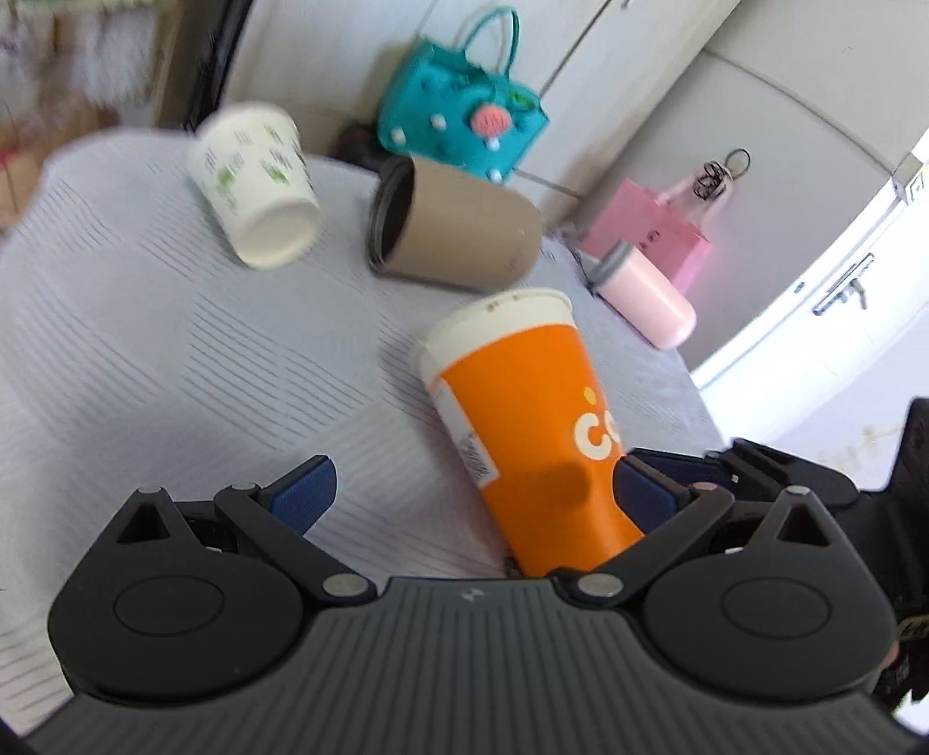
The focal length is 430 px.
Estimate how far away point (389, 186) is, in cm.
26.4
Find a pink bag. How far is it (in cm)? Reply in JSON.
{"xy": [640, 216], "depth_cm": 97.2}
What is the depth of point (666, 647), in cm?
4.3
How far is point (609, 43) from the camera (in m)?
0.802
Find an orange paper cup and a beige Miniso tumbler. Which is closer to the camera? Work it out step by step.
Orange paper cup: pixel (504, 368), depth: about 17.2 cm
Beige Miniso tumbler: pixel (440, 223), depth: about 23.2 cm
Depths: 17.2 < 23.2
Answer: orange paper cup
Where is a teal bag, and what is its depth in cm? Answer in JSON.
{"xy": [450, 111], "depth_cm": 68.6}
